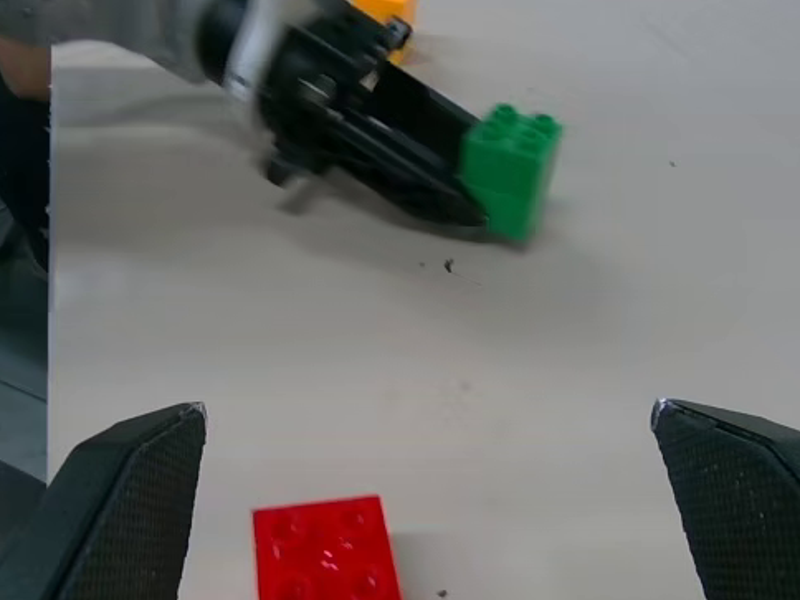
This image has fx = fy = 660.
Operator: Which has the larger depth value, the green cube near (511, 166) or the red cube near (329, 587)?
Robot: I'd go with the green cube.
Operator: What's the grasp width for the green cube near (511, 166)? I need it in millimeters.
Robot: I'd estimate 36 millimeters.
